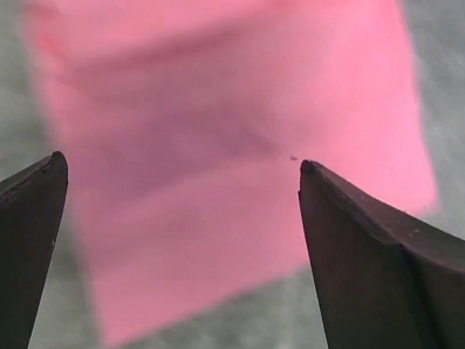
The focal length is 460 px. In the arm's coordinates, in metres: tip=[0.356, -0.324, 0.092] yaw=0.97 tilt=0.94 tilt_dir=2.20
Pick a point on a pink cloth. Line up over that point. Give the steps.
Pink cloth: pixel (216, 26)
Going straight down, the gripper lands at: (122, 147)
Offset right in the picture: about 0.047 m
Offset up in the picture: about 0.060 m
Picture right, in the arm's axes = (cos(yaw), sin(yaw)) = (cos(0.97), sin(0.97)) = (0.565, 0.825)
Picture up, in the arm's axes = (-sin(yaw), cos(yaw)) = (-0.825, 0.565)
Move = offset right * picture right + offset up * picture up = 0.047 * (0.565, 0.825) + 0.060 * (-0.825, 0.565) = (-0.023, 0.073) m
Goal = tip + move = (0.356, -0.324) + (-0.023, 0.073) = (0.333, -0.251) m
Distance to move = sqrt((-0.023)^2 + 0.073^2) = 0.077 m
Lined up before moving (within 0.02 m)? 0.077 >= 0.02, so no
